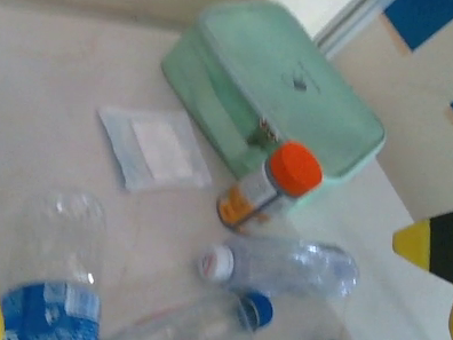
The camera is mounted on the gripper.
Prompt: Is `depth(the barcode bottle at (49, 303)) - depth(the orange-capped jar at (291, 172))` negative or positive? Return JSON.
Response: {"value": "negative"}

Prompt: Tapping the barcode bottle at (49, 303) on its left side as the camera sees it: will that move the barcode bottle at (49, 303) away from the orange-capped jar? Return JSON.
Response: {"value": "no"}

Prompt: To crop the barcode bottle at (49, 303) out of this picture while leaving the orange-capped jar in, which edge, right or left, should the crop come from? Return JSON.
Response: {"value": "left"}

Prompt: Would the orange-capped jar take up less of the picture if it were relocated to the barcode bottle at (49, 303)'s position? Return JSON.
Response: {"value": "no"}

